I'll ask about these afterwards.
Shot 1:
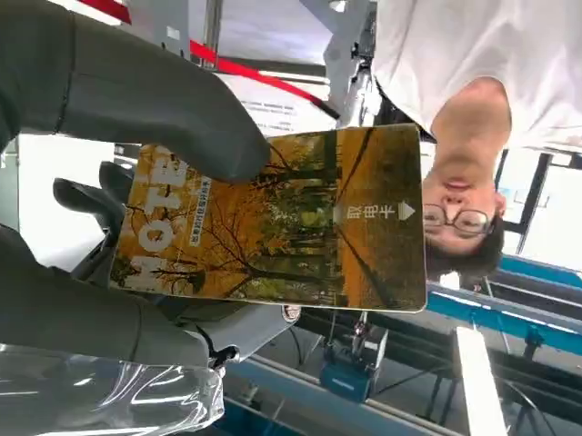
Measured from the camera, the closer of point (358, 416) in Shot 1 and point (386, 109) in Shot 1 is point (386, 109) in Shot 1.
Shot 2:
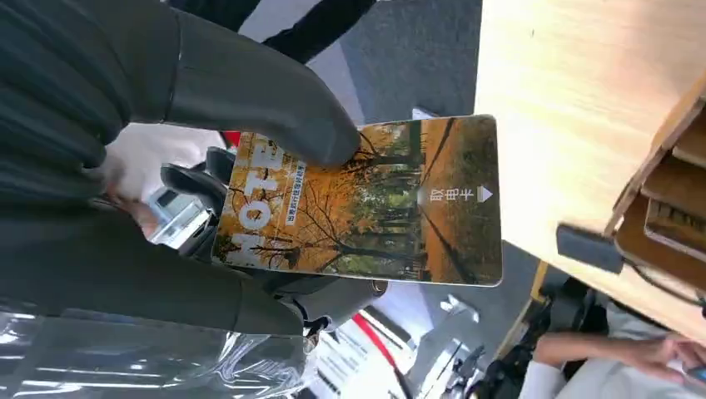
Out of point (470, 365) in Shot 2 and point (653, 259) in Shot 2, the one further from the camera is point (470, 365) in Shot 2.
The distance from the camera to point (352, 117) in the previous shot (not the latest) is 179 centimetres.
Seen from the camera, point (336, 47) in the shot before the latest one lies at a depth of 318 centimetres.
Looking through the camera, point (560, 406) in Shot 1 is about 315 centimetres away.
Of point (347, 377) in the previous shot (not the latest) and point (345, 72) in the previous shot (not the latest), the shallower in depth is point (347, 377) in the previous shot (not the latest).
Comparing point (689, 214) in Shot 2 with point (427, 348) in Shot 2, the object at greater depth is point (427, 348) in Shot 2.
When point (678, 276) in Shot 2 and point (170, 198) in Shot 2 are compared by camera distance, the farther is point (170, 198) in Shot 2.
